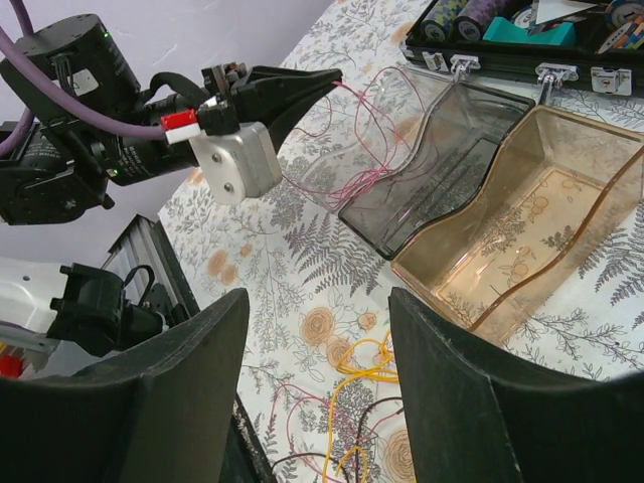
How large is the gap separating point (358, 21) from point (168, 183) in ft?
1.494

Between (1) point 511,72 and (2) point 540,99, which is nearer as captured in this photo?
(2) point 540,99

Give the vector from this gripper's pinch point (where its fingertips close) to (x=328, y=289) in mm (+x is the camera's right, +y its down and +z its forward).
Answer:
(8, 25, 258)

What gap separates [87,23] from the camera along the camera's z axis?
0.249m

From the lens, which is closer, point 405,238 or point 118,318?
point 405,238

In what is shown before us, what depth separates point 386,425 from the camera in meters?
0.309

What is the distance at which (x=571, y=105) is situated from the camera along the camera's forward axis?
1.111 feet

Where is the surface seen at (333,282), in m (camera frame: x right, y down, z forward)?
(0.011, 0.037, 0.407)

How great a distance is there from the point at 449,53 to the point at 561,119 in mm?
182

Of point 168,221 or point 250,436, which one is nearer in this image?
point 250,436

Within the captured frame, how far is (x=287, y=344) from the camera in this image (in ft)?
1.335

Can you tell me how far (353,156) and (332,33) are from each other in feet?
0.985

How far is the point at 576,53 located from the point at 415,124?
0.163 meters

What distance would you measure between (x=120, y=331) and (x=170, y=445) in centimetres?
45.8

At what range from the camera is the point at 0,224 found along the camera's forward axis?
2.166ft

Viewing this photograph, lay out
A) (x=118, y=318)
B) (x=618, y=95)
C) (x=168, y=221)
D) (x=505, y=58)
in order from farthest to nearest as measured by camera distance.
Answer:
1. (x=168, y=221)
2. (x=118, y=318)
3. (x=505, y=58)
4. (x=618, y=95)

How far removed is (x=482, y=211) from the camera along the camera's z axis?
314 mm

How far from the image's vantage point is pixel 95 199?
1.008ft

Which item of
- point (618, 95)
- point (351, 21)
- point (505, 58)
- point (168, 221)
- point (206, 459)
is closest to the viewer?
point (206, 459)

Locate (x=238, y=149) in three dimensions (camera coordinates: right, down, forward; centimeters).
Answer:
(-4.9, -5.6, 23.1)

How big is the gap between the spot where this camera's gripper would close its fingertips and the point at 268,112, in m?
0.188

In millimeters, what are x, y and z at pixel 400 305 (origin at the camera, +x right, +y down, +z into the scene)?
(26, 19, 129)

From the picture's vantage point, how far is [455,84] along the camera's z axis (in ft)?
1.115

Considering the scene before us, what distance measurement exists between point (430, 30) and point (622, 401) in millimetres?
493

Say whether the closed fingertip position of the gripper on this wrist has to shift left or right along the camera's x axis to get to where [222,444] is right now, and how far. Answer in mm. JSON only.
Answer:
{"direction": "left", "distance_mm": 27}

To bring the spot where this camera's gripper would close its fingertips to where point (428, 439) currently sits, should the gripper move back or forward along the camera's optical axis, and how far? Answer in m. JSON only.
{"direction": "back", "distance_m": 0.053}

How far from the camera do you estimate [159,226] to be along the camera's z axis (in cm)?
71.1
